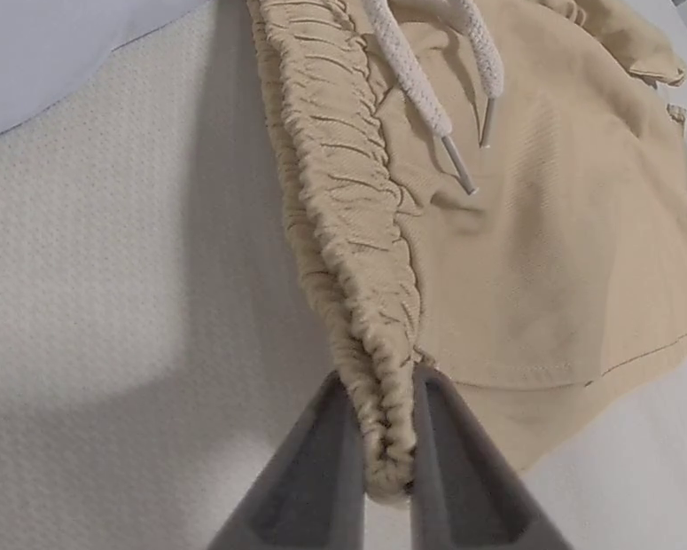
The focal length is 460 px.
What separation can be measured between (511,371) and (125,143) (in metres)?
0.136

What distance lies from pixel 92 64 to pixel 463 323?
124mm

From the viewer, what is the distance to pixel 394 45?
113 millimetres

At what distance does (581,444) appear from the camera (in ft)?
0.589

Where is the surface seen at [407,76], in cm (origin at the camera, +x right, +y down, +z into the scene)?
(1.7, -5.3, 11.6)

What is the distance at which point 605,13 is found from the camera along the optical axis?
0.242 metres

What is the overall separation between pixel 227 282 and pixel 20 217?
0.048 meters

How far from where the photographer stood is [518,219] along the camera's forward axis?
0.161m

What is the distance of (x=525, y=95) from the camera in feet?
0.591

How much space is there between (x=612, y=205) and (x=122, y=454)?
0.225 metres

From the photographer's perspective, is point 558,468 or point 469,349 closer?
point 469,349

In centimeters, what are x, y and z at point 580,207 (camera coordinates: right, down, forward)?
(10.2, -2.5, 18.4)

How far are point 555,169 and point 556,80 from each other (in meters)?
0.066

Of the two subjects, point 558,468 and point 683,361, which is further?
point 683,361

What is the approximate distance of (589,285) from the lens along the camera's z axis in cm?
17.5

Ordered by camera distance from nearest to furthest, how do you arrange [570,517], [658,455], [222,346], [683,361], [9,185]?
[9,185] → [222,346] → [570,517] → [658,455] → [683,361]

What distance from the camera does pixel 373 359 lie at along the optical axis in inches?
3.57

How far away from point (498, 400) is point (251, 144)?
0.112m

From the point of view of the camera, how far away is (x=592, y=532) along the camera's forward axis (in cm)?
17.2

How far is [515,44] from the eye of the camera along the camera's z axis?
187 millimetres

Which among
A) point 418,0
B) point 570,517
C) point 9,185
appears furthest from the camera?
point 570,517

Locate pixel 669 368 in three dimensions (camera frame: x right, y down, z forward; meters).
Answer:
(0.187, 0.066, 0.240)

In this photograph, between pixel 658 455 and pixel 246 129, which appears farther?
pixel 658 455
